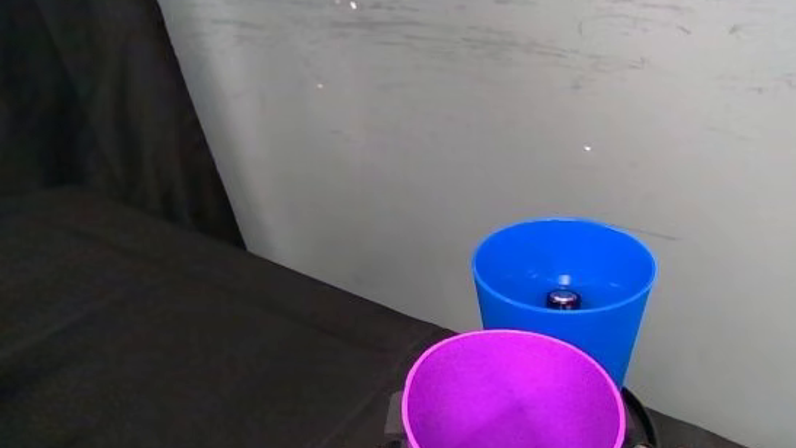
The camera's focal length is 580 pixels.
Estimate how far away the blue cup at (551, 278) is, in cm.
20.5
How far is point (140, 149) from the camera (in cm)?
83.4
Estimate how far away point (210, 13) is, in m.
0.861
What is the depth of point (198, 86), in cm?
95.4
